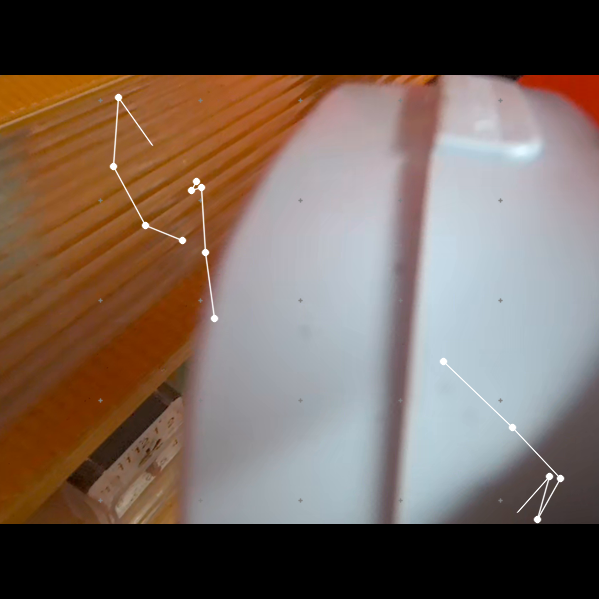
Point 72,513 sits 28 cm from the camera.
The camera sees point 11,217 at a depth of 20 cm.
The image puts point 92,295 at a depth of 19 cm.
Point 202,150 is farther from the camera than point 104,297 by 6 cm.
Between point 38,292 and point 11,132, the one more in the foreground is point 38,292.
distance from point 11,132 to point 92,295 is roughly 9 cm
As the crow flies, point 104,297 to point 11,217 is 5 cm.
